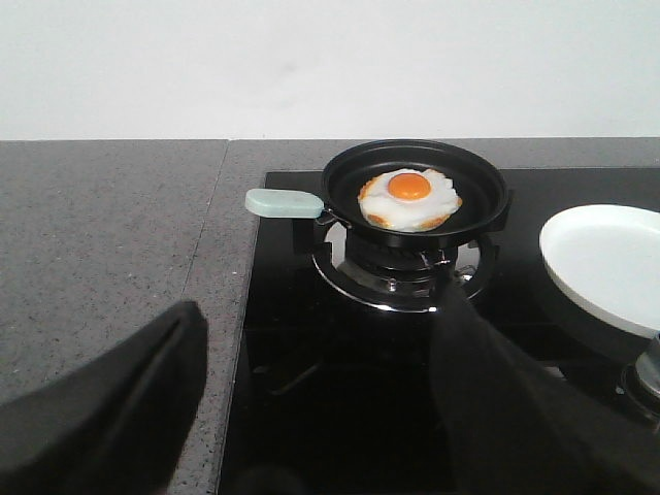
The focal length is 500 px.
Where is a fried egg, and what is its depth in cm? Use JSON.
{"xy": [404, 200], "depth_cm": 45.2}
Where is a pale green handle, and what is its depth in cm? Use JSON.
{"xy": [273, 203], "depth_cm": 37.4}
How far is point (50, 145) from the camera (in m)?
0.699
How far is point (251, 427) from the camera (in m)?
0.351
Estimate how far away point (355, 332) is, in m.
0.421
